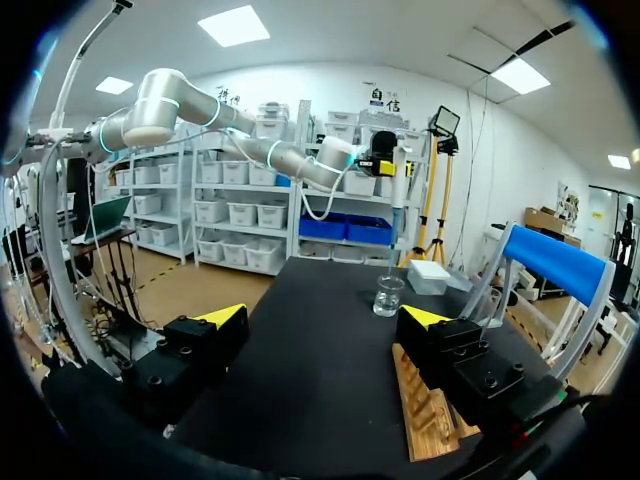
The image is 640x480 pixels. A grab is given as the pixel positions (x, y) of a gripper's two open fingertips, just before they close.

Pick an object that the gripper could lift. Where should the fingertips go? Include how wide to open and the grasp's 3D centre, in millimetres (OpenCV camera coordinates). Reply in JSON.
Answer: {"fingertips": [[371, 289], [405, 296]], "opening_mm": 84, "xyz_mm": [151, 138, 468]}

